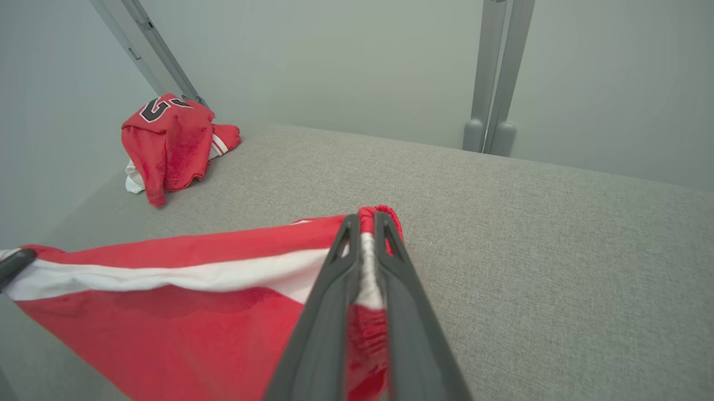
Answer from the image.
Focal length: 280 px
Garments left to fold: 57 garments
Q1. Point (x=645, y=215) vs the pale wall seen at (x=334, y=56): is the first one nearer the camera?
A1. Yep.

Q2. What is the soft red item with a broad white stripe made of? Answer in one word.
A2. Fabric

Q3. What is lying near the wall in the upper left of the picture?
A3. It is a crumpled red piece of clothing with white trim and dark lettering.

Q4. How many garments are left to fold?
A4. There are 57 garments left to fold.

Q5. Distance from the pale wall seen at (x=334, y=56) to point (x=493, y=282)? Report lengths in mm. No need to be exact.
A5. 603 millimetres.

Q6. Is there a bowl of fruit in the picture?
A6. No, there isn't.

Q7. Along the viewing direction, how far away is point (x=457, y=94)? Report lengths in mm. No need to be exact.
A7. 581 millimetres.

